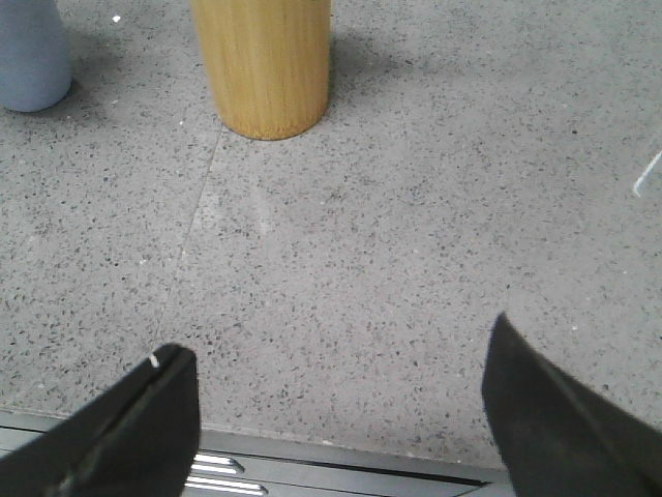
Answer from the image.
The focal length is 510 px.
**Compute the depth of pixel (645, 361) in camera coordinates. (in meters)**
Roughly 0.26 meters.

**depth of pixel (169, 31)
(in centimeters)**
That's 40 centimeters.

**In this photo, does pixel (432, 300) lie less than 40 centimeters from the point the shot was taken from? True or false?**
True

